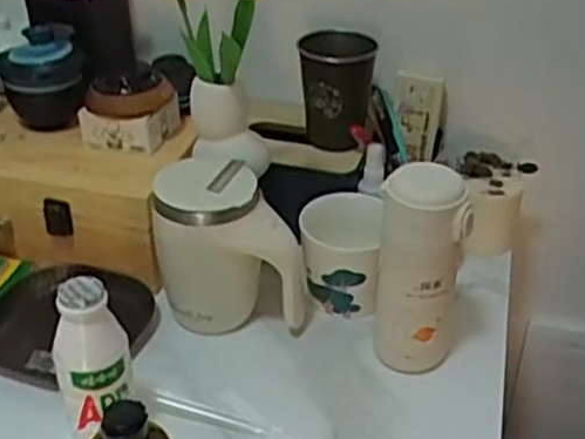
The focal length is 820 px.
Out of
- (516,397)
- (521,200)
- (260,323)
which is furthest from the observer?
(516,397)

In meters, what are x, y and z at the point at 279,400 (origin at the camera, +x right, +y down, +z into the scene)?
(-0.010, 0.148, 0.669)

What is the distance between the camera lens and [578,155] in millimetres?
856

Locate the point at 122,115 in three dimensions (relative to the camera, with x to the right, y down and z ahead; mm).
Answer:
(-158, -96, 770)

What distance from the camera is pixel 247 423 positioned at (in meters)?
0.65

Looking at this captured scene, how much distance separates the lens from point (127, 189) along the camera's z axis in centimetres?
74.0

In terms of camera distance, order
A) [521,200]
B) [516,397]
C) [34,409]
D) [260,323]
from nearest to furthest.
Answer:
[34,409]
[260,323]
[521,200]
[516,397]

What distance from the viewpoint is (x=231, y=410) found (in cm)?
65.9

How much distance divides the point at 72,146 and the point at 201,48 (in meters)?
0.17

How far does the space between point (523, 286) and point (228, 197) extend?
0.42 meters

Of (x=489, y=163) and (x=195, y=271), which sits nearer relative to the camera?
(x=195, y=271)

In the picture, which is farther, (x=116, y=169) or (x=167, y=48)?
(x=167, y=48)

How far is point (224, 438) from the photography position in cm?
63.8

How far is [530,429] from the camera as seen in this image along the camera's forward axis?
1.06 meters

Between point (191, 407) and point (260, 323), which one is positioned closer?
point (191, 407)

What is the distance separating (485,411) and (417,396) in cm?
5.7

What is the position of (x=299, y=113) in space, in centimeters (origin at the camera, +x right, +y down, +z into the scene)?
(0.8, -11.4, 87.6)

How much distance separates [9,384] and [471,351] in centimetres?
39.5

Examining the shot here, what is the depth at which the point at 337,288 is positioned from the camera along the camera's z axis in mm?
736

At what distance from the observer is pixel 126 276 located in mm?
770

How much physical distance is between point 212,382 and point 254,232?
128mm

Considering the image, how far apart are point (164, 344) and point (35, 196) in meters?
0.18

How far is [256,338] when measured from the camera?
0.73 metres
